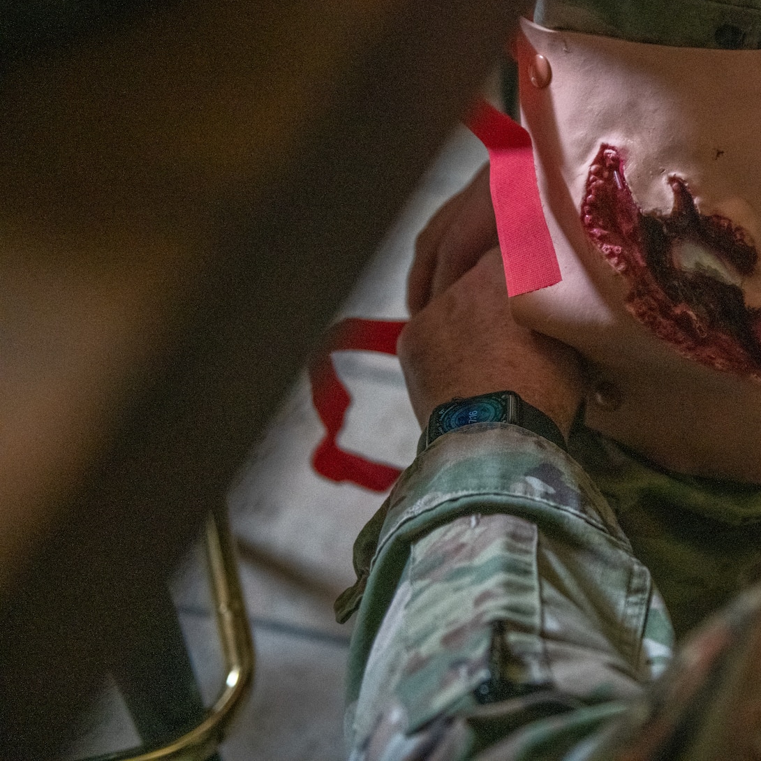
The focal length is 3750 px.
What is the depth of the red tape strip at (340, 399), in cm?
191.5
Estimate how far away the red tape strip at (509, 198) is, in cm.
181.3
